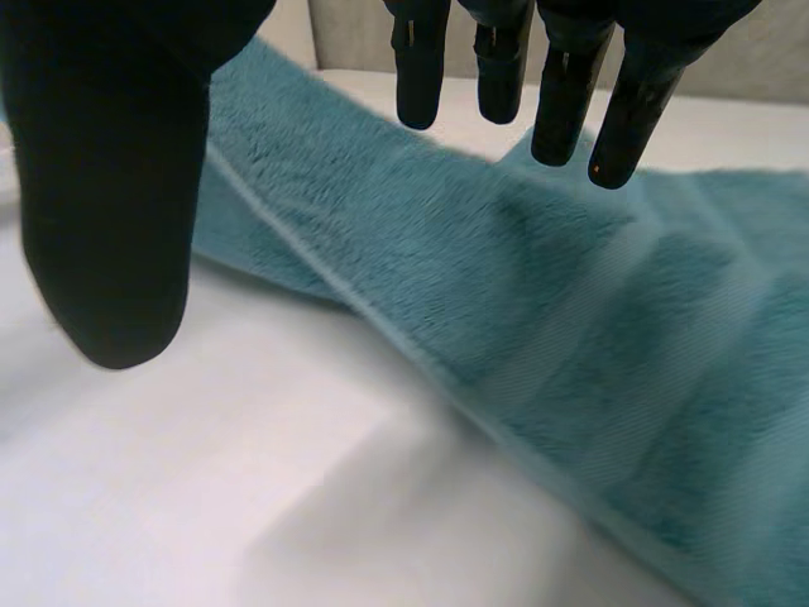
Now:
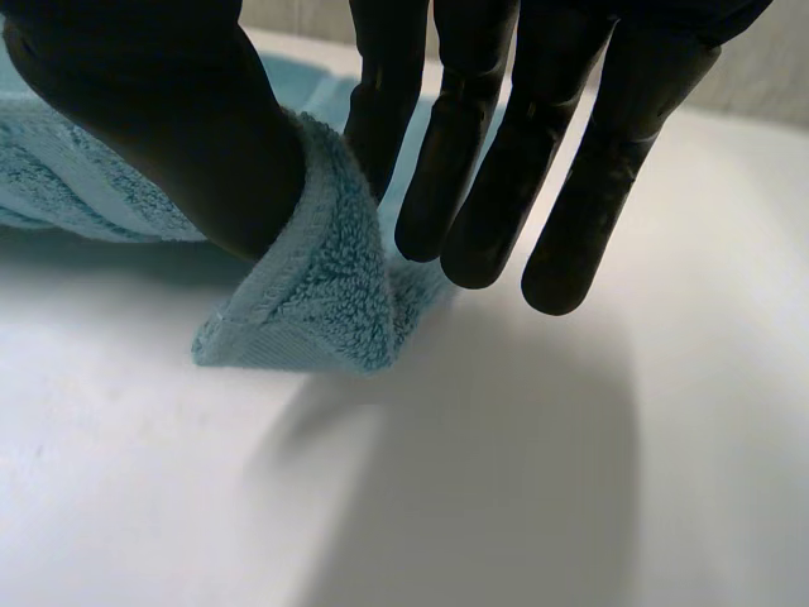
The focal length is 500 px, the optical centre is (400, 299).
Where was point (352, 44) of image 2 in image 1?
[674, 95]
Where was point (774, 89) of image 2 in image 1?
out of view
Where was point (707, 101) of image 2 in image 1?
out of view
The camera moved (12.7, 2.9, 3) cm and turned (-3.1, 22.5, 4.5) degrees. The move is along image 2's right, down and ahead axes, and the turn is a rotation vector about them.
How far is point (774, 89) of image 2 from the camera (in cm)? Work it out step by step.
Same point in image 1: out of view, so can't triangulate
Depth by eye ≈ 54.2 cm
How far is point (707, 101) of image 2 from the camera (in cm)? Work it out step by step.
Same point in image 1: out of view, so can't triangulate
Depth by eye ≈ 56.8 cm
